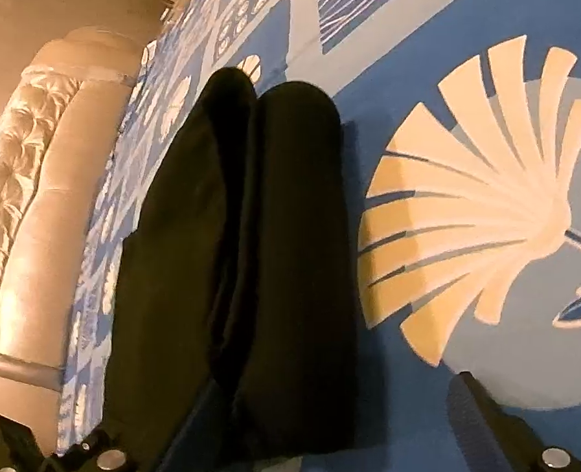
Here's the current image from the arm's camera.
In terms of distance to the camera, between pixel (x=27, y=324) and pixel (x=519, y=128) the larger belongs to pixel (x=27, y=324).
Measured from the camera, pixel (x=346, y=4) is 25.8 cm away.
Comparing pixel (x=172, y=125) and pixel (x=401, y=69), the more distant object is pixel (x=172, y=125).
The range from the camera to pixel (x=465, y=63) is 14.9 cm.
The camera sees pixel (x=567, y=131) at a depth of 10.4 cm.
